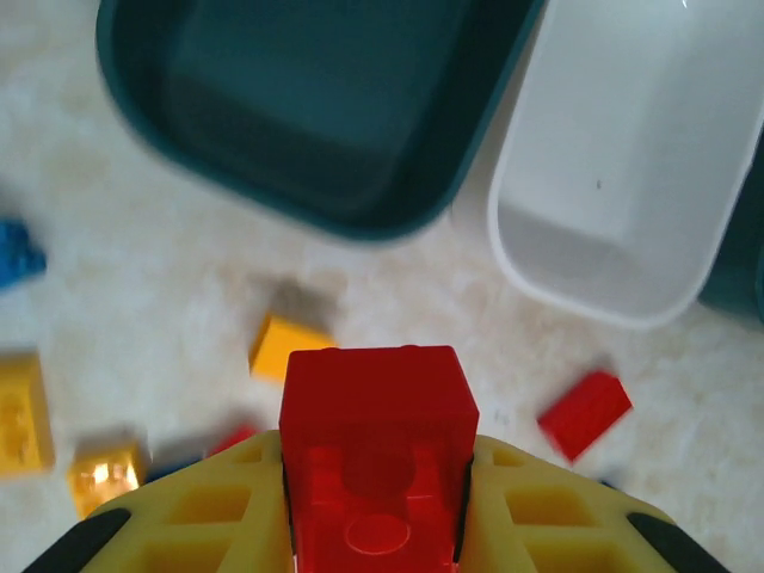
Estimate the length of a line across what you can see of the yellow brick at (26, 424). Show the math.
Actual size ~ 5.8 cm
Endpoints: (26, 353), (26, 470)
Size in pixels = 470 - 353 = 117 px
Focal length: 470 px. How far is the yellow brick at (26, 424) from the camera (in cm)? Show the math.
Distance = focal length * actual size / size in pixels = 470 * 5.8 / 117 = 23.3 cm
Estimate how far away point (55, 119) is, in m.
0.229
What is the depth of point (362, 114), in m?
0.269
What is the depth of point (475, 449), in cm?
8.4
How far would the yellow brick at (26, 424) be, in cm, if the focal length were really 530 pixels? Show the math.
Distance = focal length * actual size / size in pixels = 530 * 5.8 / 117 = 26.3 cm
